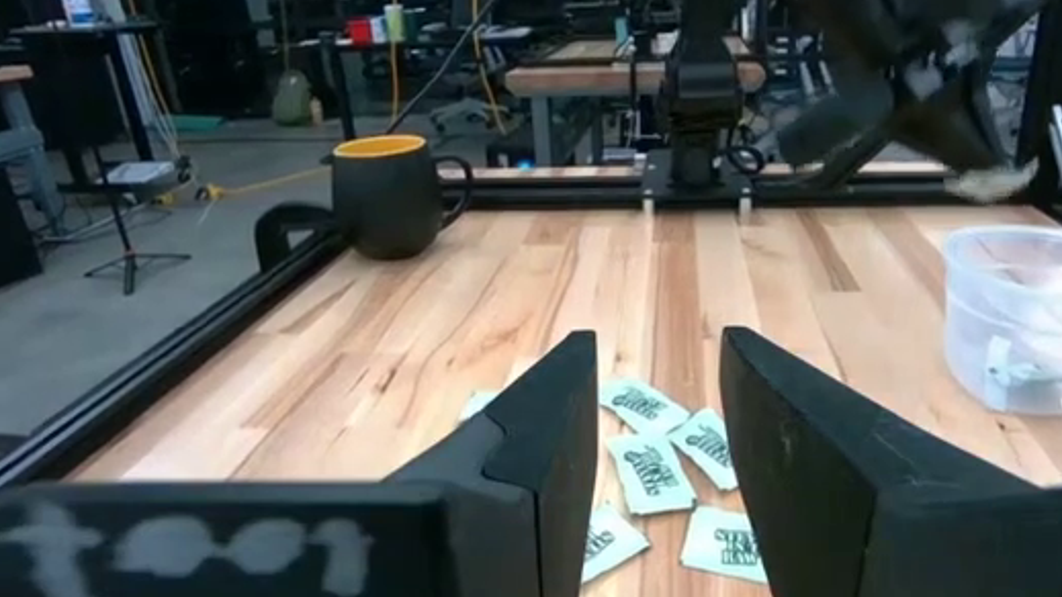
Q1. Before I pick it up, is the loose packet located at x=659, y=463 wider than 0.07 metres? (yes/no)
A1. no

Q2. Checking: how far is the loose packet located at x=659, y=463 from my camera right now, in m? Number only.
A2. 0.354

